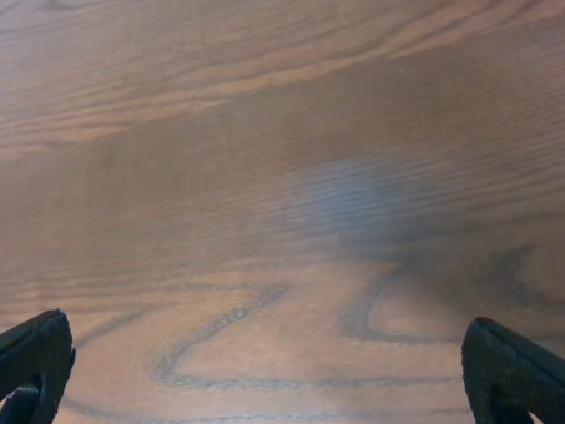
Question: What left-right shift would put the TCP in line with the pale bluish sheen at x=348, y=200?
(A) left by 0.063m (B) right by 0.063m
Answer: B

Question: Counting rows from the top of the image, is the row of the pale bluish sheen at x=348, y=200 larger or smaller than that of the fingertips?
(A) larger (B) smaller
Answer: B

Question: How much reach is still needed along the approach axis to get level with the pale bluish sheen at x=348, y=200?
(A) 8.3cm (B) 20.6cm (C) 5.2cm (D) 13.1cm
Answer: B

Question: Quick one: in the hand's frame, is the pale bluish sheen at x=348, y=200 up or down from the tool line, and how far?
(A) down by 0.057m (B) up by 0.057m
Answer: A

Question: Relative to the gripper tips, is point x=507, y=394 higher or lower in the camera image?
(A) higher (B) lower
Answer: B

